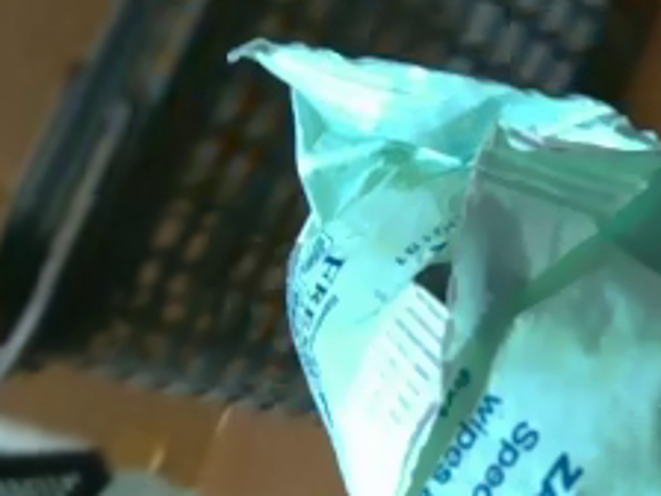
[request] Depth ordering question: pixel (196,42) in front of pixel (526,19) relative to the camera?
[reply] Yep
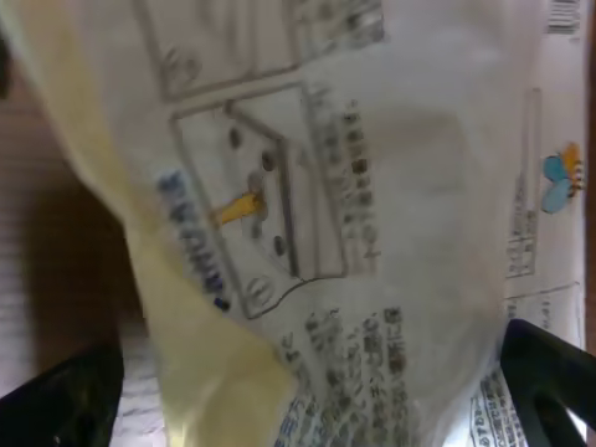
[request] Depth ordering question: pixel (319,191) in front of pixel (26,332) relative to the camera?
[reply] Yep
